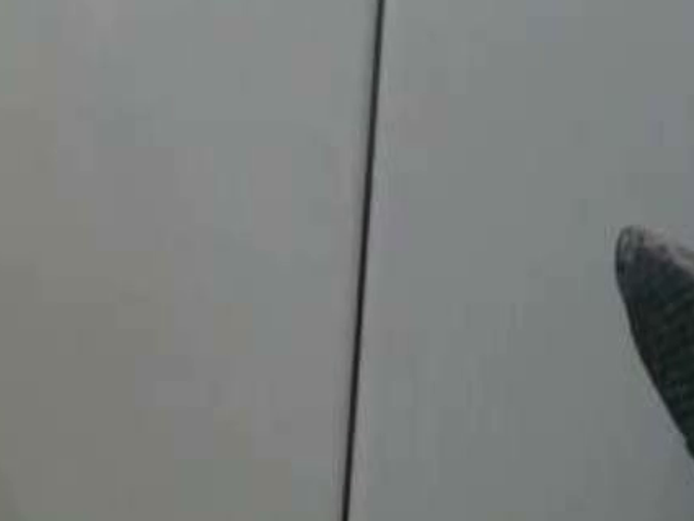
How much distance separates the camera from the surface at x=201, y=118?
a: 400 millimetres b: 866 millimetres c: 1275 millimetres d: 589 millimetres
b: 866 millimetres
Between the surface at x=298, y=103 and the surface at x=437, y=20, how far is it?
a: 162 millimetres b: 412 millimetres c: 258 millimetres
a: 162 millimetres
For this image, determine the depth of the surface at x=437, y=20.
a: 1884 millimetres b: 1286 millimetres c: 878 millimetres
c: 878 millimetres
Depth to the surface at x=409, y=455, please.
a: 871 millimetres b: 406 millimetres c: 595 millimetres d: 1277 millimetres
a: 871 millimetres
